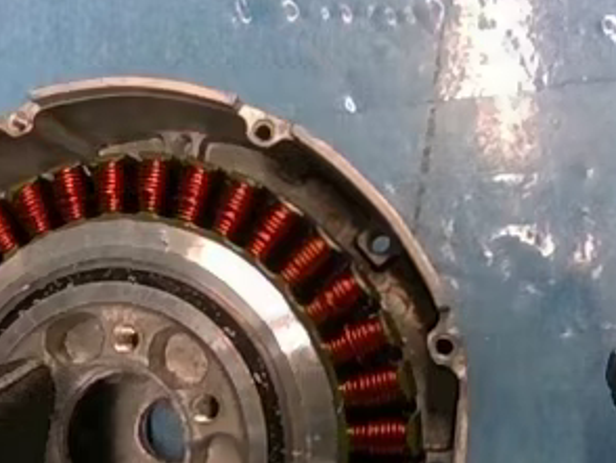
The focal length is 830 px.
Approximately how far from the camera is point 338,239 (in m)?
0.106

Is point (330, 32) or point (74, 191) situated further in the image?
point (330, 32)

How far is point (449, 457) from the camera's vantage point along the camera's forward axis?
0.341 feet

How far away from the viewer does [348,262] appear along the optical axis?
104mm

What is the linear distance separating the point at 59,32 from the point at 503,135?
7.7 cm

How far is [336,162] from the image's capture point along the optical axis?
0.103 m

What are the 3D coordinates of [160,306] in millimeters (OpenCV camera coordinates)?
(-19, 10, 103)

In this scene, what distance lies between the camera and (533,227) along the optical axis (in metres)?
0.123

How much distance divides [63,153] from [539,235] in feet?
0.228

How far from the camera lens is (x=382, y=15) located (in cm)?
13.3

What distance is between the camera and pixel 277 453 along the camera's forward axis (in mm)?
102

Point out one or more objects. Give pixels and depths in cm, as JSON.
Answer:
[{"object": "motor housing", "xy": [145, 445], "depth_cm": 10.8}]

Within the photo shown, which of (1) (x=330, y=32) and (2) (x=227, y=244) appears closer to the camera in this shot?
(2) (x=227, y=244)

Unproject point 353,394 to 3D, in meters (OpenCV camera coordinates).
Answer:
(0.006, 0.021, 0.103)

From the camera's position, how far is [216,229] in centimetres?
10.6

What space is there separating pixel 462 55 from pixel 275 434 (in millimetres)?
65

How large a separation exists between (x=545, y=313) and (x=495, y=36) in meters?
0.043
